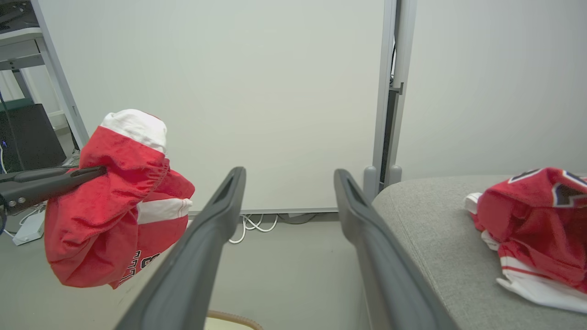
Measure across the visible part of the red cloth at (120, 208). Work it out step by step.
Actual span ≈ 15.3 cm
Endpoints: (71, 285), (165, 141)
Span in pixels = √((165 - 71)² + (285 - 141)²) = 172 px
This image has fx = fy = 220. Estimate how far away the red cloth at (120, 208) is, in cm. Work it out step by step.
Depth = focal length · actual span / span in pixels = 220 · 15.3 / 172 = 19.6 cm
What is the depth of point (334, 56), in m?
0.60
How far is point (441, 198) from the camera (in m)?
0.37
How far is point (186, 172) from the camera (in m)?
0.78
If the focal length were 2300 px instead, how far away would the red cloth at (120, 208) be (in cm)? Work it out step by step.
Depth = focal length · actual span / span in pixels = 2300 · 15.3 / 172 = 204.6 cm
